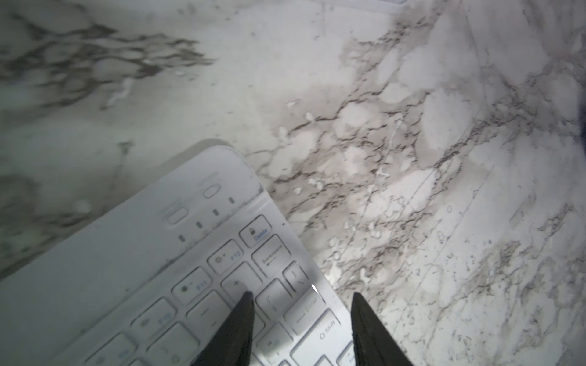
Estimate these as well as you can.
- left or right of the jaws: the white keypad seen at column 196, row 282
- left
